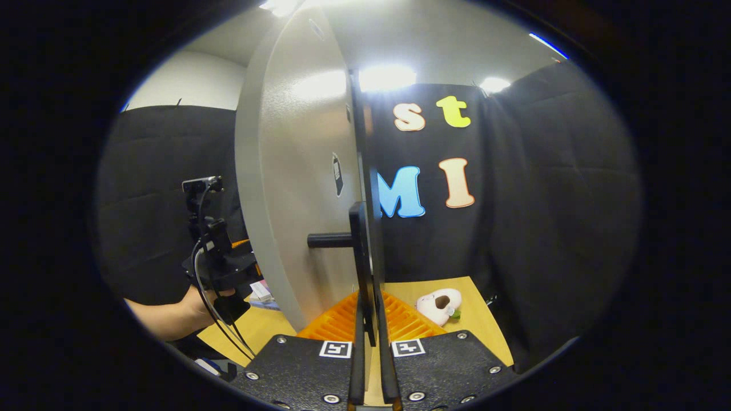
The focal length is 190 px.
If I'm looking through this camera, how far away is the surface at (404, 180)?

Looks like 987 mm.

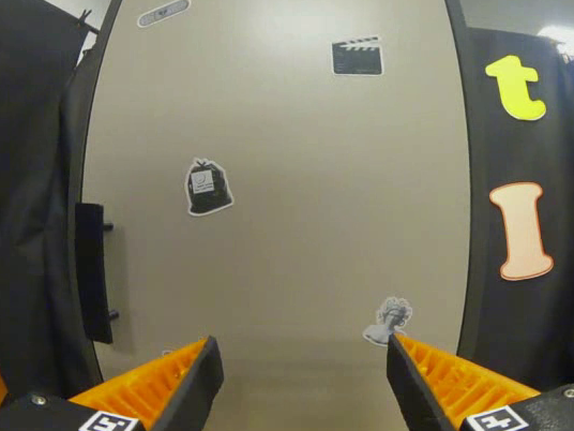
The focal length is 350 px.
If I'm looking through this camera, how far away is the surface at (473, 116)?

Looks like 257 mm.

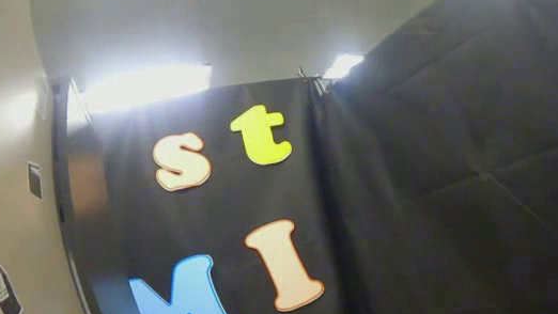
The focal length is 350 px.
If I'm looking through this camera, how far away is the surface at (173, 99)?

Looks like 1334 mm.

